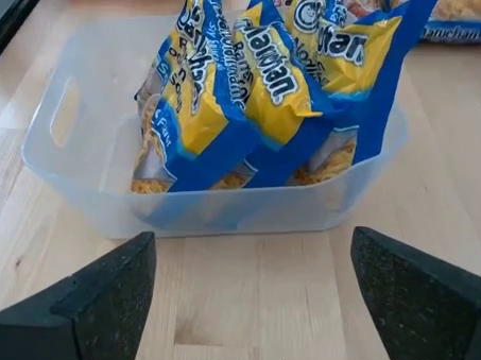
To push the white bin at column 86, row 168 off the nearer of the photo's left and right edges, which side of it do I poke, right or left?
Right
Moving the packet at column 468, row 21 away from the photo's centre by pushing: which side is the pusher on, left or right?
Left
